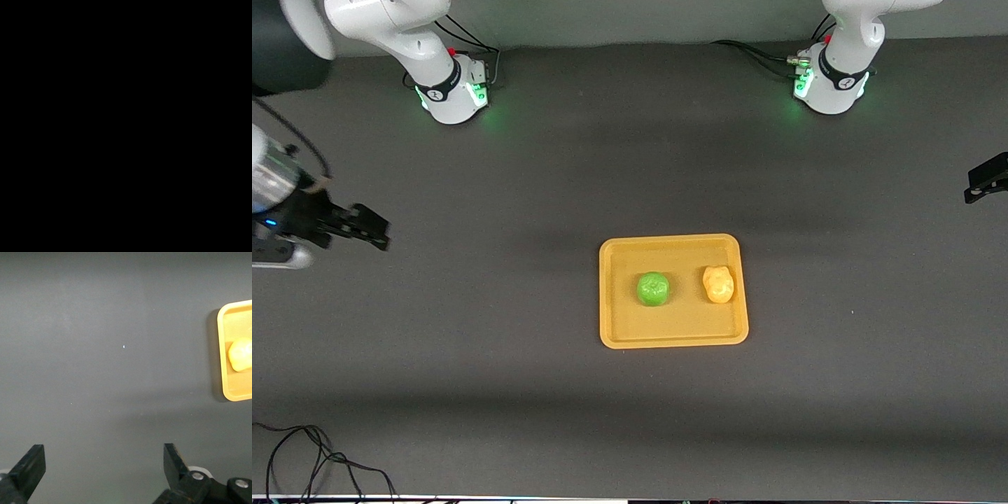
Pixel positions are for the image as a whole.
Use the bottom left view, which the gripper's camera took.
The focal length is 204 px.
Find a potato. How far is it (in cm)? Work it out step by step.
Pixel: (242, 354)
Edge pixels: (242, 338), (242, 370)
Size in pixels = 370 - 338 = 32 px
Actual size: about 8.6 cm
Depth = focal length * actual size / size in pixels = 204 * 8.6 / 32 = 54.8 cm
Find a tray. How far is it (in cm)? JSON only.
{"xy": [242, 392], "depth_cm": 56.4}
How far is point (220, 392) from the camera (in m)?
0.572
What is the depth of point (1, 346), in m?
0.535
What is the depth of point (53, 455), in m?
0.580
